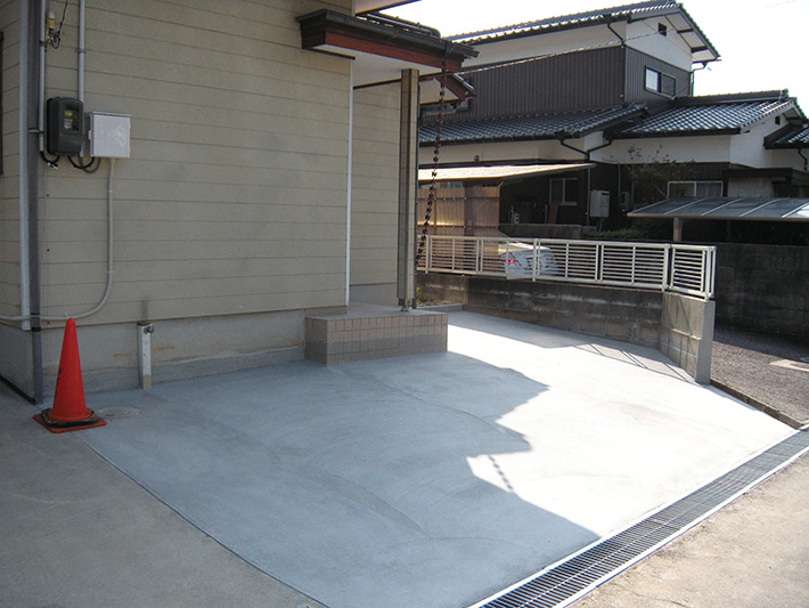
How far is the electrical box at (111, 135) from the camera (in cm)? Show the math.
Edges: (109, 113), (109, 158)
Physical size ≈ 33.0 cm
Size in the image = 158 - 113 = 45 px
Focal length ≈ 820 px
Distance from the camera = focal length · physical size / size in the image = 820 · 33.0 / 45 = 601.3 cm
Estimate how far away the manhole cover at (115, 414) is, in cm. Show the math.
Edges: (98, 415), (140, 410)
Physical size ≈ 28.9 cm
Size in the image = √((140 - 98)² + (415 - 410)²) = 42 px
Distance from the camera = focal length · physical size / size in the image = 820 · 28.9 / 42 = 564.2 cm
